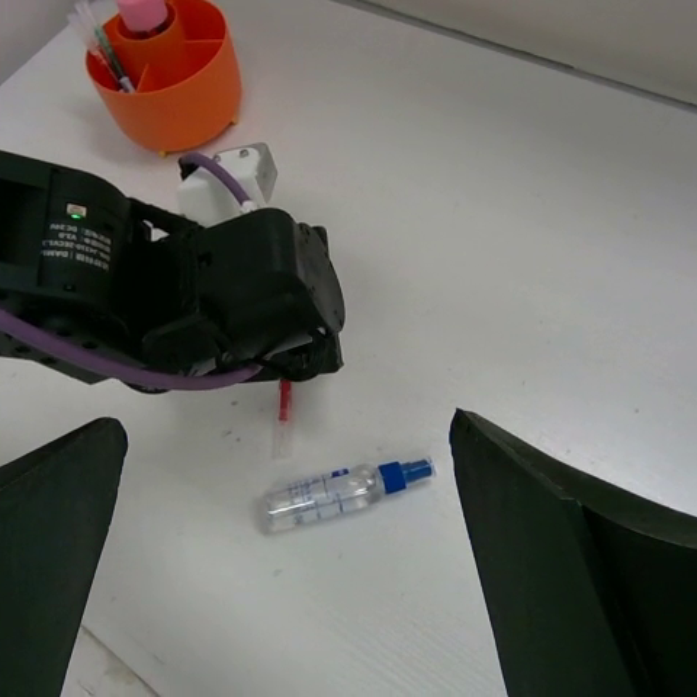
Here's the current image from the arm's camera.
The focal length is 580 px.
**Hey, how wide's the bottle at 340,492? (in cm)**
3.2 cm

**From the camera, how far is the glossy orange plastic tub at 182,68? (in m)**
0.571 m

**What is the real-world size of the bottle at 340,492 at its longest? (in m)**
0.130 m

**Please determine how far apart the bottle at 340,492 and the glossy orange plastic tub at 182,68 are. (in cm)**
44.1 cm

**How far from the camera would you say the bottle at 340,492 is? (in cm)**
42.3 cm

